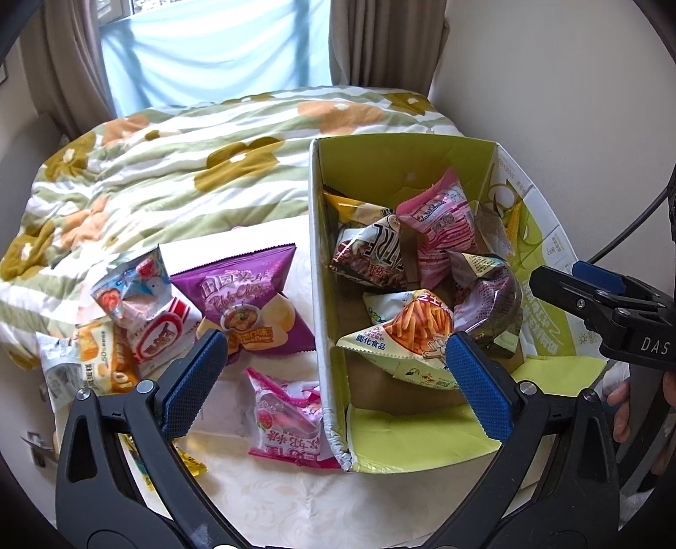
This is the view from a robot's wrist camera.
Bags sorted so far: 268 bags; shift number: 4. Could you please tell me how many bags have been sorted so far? 268 bags.
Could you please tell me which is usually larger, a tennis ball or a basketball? A basketball.
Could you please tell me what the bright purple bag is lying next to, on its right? An open cardboard box.
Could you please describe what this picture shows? Gripper jaws with blue pads are in front of a bed where colourful snack bags lie beside and inside an open cardboard box.
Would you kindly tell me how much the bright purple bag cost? Sorry, I can't tell its price from the photo.
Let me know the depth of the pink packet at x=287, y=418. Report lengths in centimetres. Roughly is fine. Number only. 19
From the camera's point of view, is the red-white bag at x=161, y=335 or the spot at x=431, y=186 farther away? spot at x=431, y=186
